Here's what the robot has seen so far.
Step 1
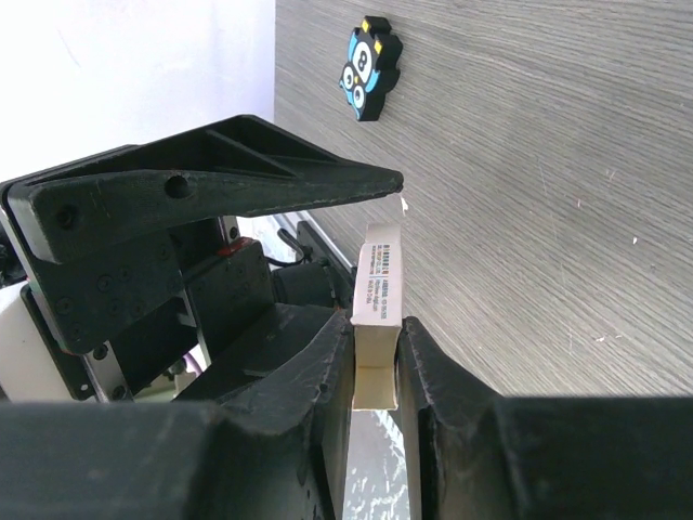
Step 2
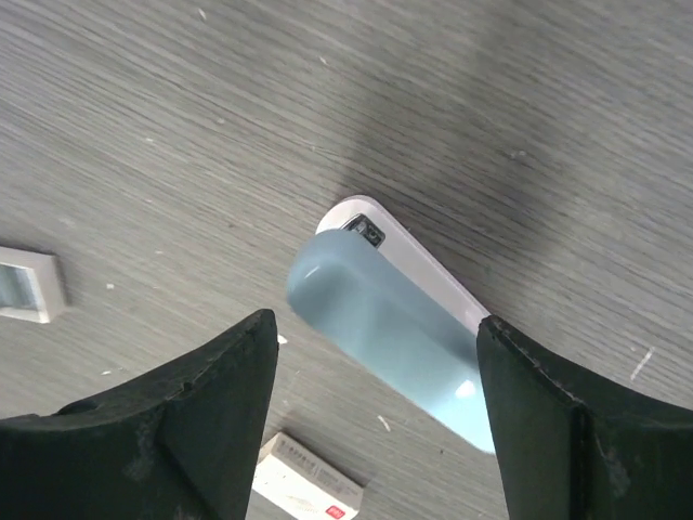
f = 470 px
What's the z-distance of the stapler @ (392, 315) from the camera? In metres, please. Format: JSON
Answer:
{"answer_m": 0.137}
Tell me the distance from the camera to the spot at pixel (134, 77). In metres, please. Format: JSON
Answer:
{"answer_m": 0.177}
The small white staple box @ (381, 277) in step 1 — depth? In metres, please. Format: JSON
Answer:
{"answer_m": 0.146}
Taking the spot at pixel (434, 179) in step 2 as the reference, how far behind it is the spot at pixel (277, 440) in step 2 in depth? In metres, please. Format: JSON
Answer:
{"answer_m": 0.068}
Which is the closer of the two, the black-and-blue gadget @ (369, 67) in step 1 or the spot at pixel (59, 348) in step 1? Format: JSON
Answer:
{"answer": "spot at pixel (59, 348) in step 1"}
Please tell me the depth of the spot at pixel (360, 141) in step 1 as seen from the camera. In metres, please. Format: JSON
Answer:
{"answer_m": 0.426}
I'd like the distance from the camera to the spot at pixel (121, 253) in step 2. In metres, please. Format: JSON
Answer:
{"answer_m": 0.215}
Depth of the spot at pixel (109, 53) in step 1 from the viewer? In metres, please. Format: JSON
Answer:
{"answer_m": 0.582}
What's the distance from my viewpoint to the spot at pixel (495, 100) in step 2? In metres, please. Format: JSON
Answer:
{"answer_m": 0.147}
